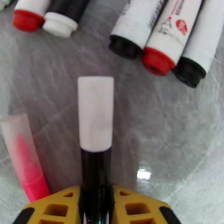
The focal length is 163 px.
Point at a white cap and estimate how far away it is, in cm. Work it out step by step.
Location: (96, 112)
Opposite edges: (95, 76), (95, 152)
Size in the image = 152 − 76 = 76 px
Real size ≈ 3.2 cm
Distance from the camera = focal length × real size / size in the image = 163 × 3.2 / 76 = 6.9 cm
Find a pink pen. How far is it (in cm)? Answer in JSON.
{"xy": [26, 163], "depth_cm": 7.4}
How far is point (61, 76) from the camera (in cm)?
7.5
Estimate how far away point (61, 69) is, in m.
0.07
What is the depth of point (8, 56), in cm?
7.1
